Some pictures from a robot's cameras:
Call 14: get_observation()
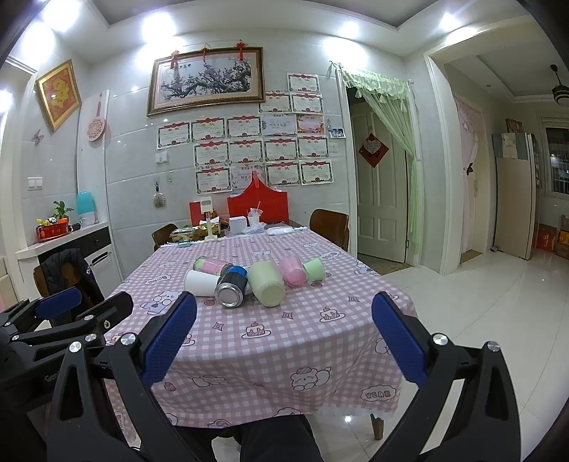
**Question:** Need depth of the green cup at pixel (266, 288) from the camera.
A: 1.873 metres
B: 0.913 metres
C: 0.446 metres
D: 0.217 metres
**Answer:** C

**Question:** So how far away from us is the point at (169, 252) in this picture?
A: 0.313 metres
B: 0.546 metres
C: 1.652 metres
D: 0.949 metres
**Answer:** D

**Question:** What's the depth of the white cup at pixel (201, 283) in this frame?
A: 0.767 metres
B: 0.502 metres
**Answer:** B

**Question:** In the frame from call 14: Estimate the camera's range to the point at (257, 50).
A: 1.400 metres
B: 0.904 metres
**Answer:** A

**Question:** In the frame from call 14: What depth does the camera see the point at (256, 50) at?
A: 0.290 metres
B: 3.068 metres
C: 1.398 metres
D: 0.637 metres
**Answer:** C

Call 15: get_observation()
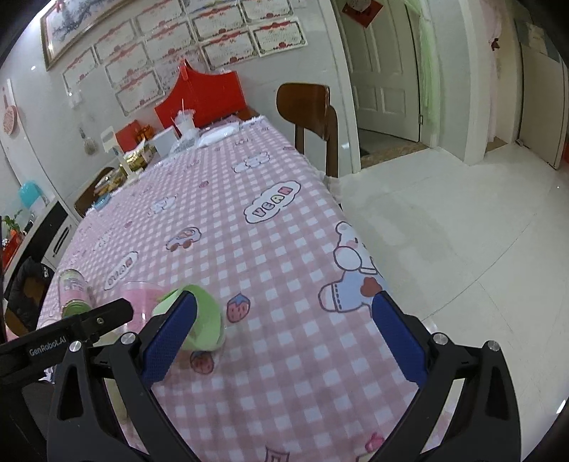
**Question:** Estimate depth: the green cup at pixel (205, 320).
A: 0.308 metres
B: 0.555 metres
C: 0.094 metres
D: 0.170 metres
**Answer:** D

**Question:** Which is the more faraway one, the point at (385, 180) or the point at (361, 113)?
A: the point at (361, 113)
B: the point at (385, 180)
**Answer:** A

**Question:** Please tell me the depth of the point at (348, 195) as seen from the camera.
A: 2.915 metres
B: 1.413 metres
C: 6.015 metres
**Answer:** B

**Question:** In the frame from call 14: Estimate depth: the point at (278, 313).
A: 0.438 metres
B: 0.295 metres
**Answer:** A

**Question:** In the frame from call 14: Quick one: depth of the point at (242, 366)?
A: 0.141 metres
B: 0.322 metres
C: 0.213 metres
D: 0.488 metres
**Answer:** B

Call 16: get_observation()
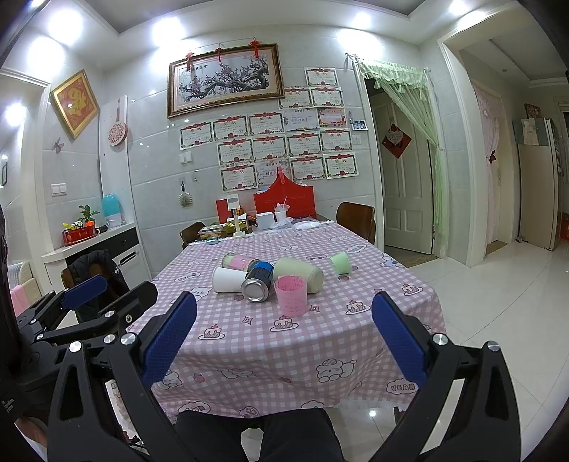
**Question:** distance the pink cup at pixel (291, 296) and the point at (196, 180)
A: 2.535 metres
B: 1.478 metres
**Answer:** B

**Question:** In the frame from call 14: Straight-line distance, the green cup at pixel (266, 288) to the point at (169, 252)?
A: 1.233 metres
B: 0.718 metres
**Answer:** B

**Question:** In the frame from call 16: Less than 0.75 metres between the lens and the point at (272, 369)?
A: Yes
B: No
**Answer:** A

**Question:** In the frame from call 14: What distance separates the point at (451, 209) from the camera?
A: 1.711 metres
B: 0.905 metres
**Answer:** A

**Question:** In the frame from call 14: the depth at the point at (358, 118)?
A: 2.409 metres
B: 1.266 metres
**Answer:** A

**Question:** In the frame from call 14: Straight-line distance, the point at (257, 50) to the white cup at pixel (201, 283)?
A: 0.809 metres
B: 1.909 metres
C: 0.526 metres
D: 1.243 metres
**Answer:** B

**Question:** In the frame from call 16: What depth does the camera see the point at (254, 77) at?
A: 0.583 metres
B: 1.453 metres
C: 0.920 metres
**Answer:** B

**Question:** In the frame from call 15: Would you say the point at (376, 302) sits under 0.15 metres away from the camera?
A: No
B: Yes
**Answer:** B

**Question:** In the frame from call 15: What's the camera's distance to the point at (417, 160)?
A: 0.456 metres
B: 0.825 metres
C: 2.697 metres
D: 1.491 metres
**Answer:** D

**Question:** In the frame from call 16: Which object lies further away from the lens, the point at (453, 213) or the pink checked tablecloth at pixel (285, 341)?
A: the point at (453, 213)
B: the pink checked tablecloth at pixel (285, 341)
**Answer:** A

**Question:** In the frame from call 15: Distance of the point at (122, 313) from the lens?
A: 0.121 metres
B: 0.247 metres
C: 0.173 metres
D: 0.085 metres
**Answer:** A

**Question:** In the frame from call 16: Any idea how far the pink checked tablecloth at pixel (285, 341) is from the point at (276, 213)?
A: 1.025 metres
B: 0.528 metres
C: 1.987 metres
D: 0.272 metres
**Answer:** A

